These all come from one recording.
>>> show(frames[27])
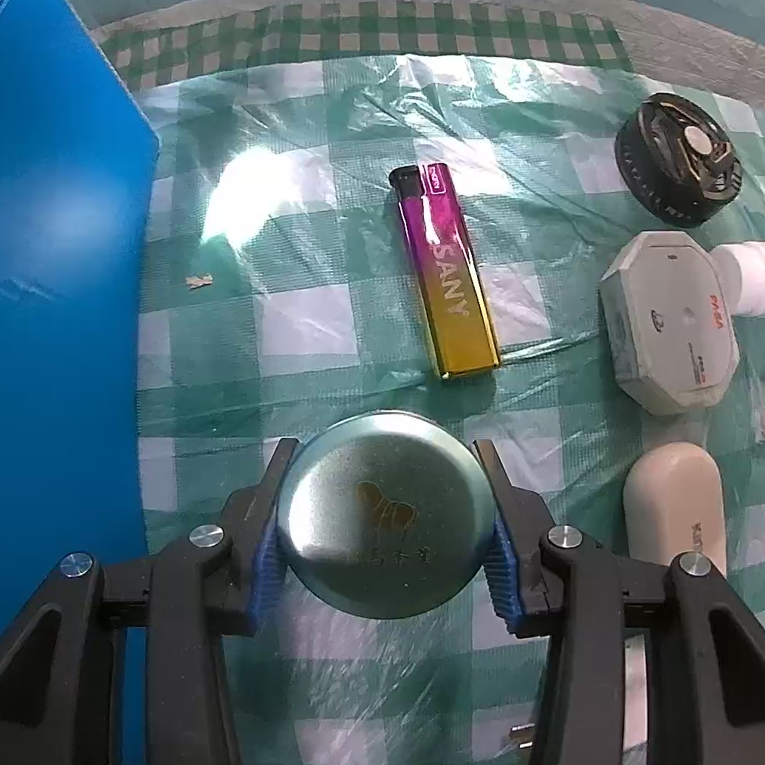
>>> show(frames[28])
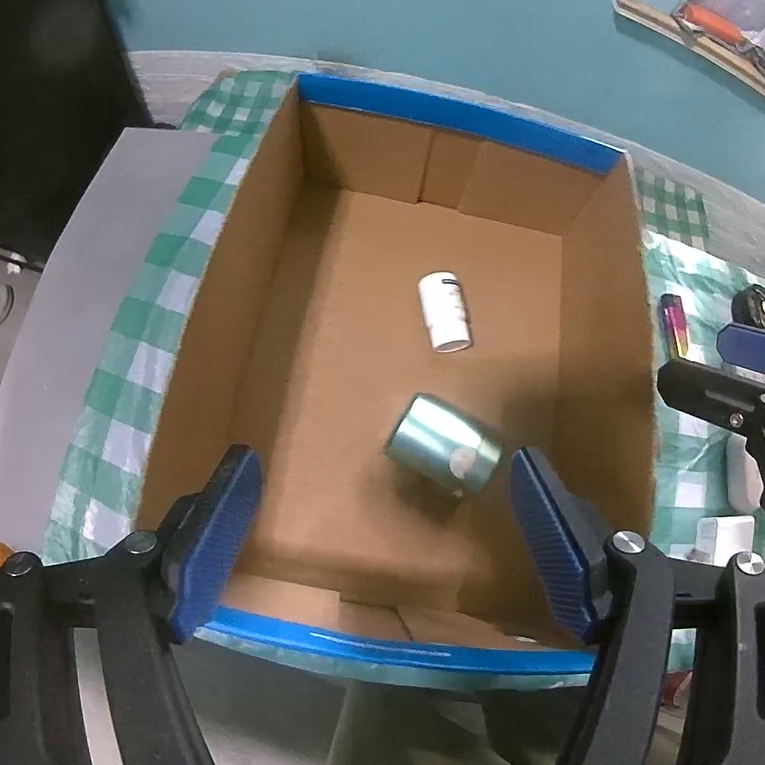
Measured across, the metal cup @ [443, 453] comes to 4.3 cm.
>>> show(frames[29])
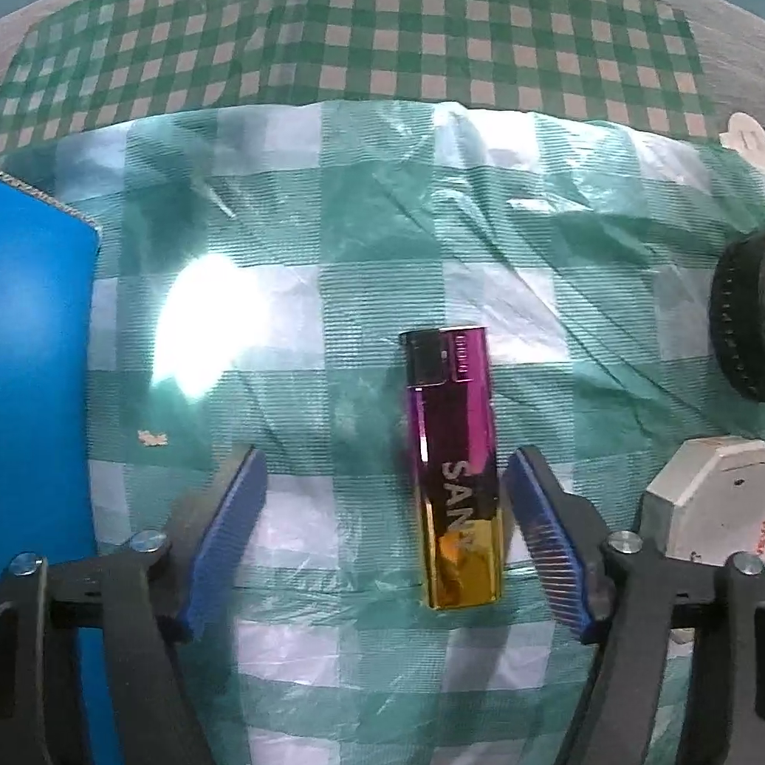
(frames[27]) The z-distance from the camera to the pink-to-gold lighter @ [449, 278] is 15.0 cm.
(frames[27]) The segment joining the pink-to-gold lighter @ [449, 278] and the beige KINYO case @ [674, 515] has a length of 11.2 cm.
